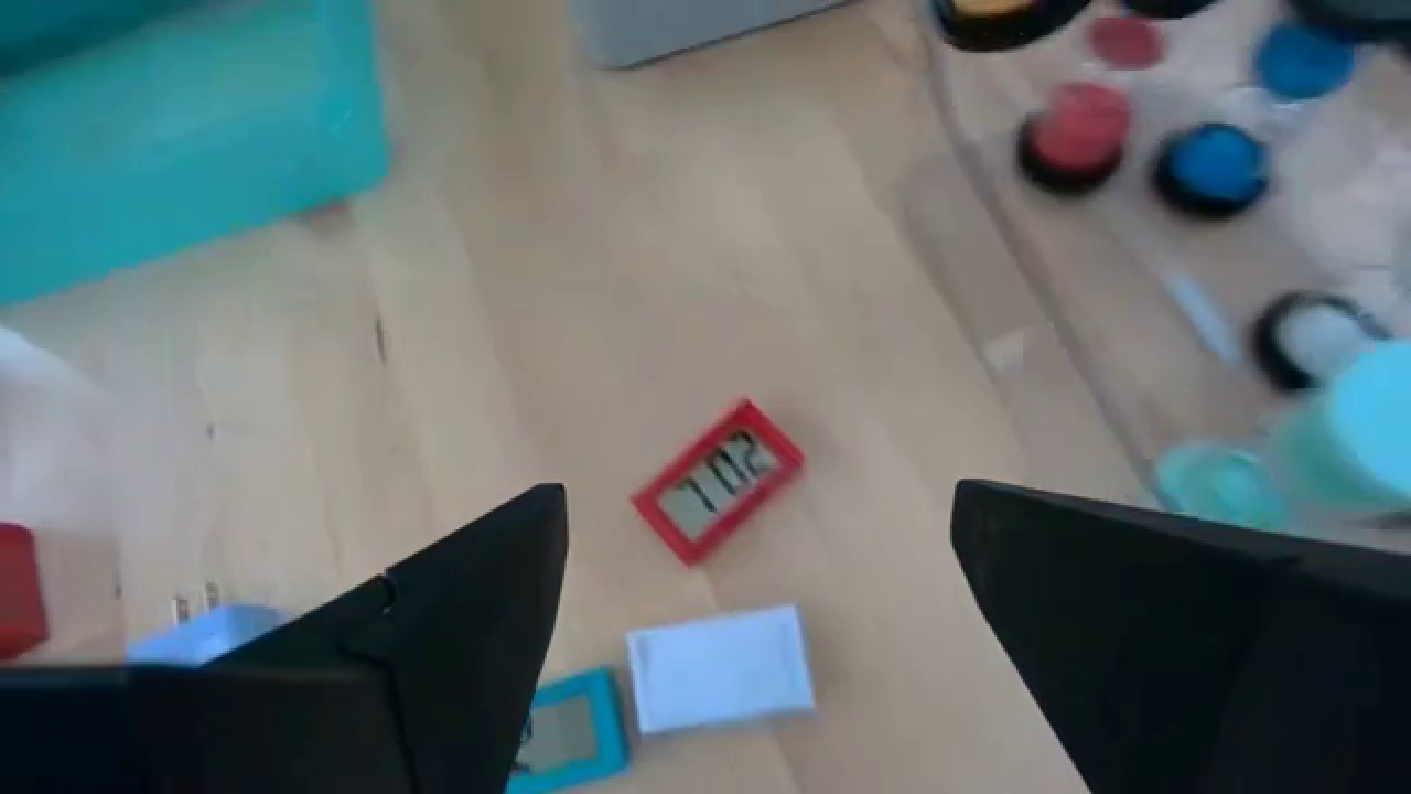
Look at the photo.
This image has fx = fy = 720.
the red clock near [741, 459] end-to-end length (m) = 0.06
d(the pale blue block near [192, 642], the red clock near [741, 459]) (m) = 0.22
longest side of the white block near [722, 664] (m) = 0.06
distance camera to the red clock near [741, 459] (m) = 0.28
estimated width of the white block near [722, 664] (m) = 0.04
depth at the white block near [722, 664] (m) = 0.25
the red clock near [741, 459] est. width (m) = 0.03
